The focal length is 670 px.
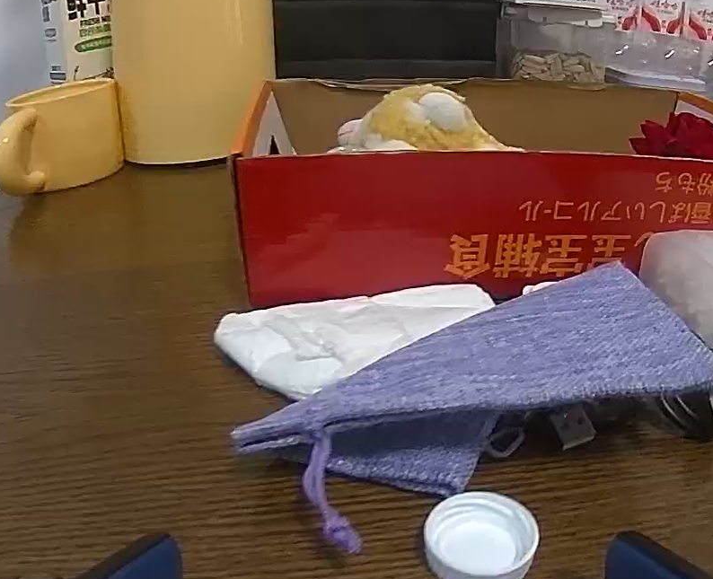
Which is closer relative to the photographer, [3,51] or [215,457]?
[215,457]

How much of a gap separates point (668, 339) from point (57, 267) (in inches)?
12.57

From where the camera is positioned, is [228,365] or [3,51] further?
[3,51]

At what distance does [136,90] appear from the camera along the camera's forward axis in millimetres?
509

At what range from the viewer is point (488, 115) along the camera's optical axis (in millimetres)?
483

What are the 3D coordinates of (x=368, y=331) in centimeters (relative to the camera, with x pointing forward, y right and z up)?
(25.5, 0.5, -1.6)

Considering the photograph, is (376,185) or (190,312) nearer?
(376,185)

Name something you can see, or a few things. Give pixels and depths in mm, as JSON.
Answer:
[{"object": "purple drawstring pouch", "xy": [480, 375], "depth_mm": 187}, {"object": "white folded cloth", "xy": [346, 335], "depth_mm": 253}]

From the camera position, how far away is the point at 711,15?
688 mm

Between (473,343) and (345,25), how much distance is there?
0.511 meters

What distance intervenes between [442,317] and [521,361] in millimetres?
76

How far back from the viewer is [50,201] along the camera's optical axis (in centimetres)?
48.1

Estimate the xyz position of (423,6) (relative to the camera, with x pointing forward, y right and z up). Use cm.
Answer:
(62.5, 6.2, 28.3)

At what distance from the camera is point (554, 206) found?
0.906ft

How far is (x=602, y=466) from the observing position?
0.649 ft

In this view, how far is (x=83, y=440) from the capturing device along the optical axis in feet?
0.717

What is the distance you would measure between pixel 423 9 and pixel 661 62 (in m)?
0.307

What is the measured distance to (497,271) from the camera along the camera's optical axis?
11.40 inches
